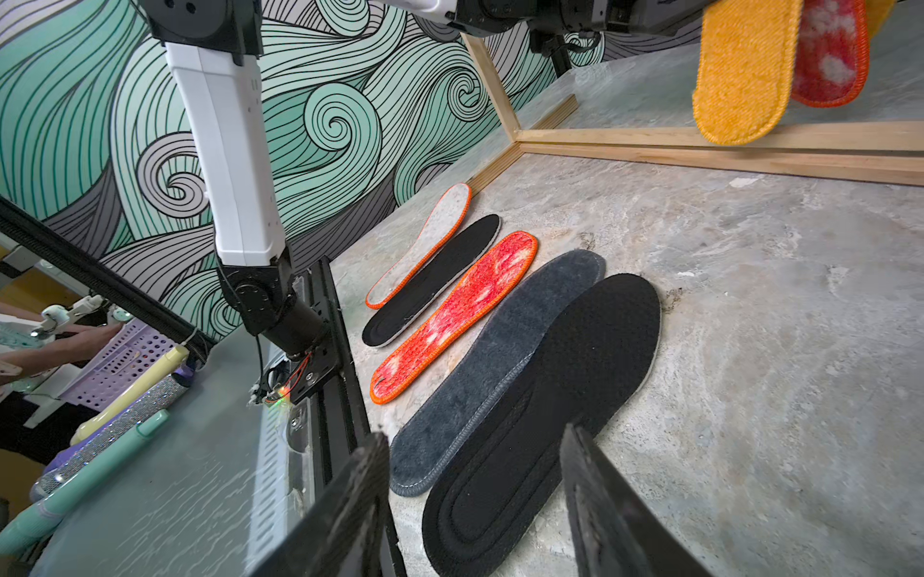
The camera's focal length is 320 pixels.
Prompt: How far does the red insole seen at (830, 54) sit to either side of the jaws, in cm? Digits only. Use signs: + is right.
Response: +27.1

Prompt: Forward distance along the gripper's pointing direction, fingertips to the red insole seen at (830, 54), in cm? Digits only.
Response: 23.1

